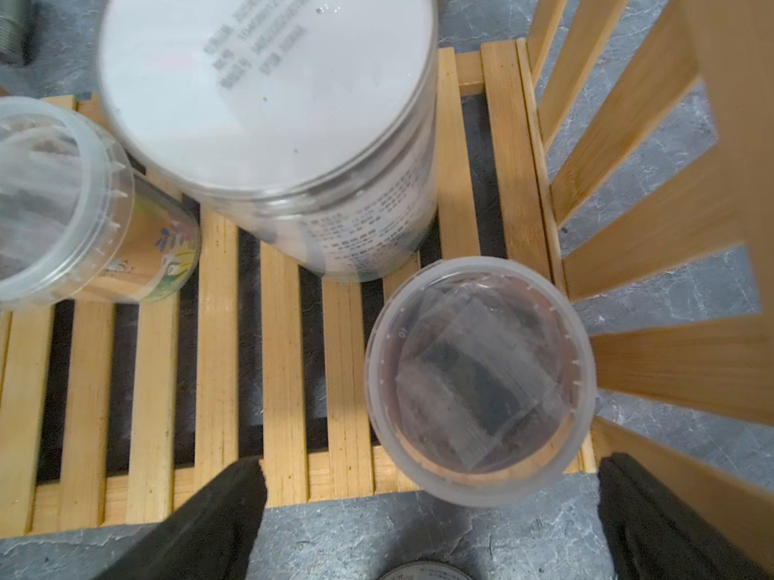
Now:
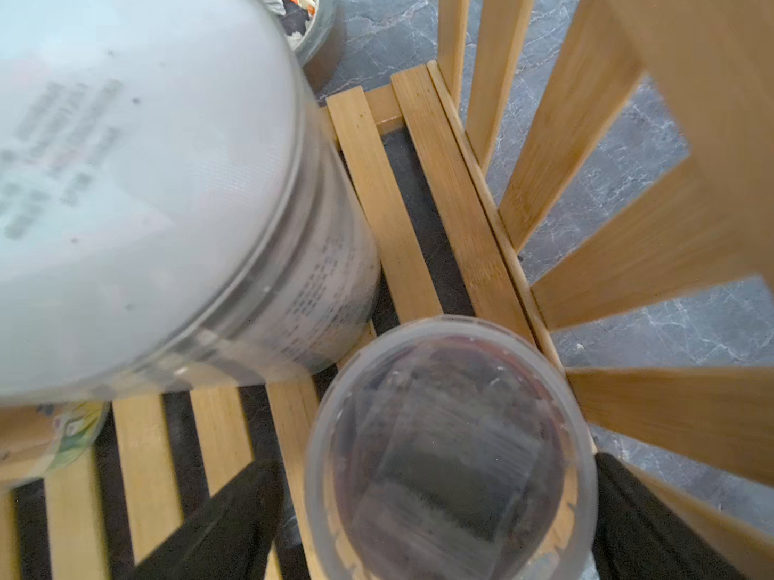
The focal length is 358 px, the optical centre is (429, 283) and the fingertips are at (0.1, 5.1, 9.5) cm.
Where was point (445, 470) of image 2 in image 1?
[475, 372]
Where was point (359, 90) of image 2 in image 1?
[451, 50]
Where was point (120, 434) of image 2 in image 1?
[200, 289]
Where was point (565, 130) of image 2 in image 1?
[626, 116]
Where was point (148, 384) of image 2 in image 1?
[255, 228]
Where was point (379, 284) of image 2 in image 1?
[432, 224]
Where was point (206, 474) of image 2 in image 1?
[262, 338]
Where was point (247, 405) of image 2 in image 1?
[304, 295]
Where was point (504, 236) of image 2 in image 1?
[549, 209]
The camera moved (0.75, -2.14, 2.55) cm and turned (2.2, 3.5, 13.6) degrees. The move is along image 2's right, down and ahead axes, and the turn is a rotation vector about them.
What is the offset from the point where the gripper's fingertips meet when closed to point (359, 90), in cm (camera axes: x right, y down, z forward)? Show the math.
Same point in image 1: (451, 50)
Lens distortion: small, but non-square pixels can throw off triangulation
Estimated depth ≈ 18.8 cm
Right of the camera ≈ -3.7 cm
Down from the camera ≈ -9.5 cm
Offset = (right, down, depth) − fingertips = (-3.7, -9.5, 18.8) − (0.1, 5.1, 9.5) = (-3.8, -14.6, 9.3) cm
Would the fingertips close on that exact spot? no
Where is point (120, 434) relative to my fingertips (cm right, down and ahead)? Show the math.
Same point in image 1: (200, 289)
Lens distortion: small, but non-square pixels can throw off triangulation
Estimated depth ≈ 15.3 cm
Right of the camera ≈ -13.3 cm
Down from the camera ≈ 6.1 cm
Offset = (right, down, depth) − fingertips = (-13.3, 6.1, 15.3) − (0.1, 5.1, 9.5) = (-13.4, 1.0, 5.8) cm
Would the fingertips close on that exact spot? no
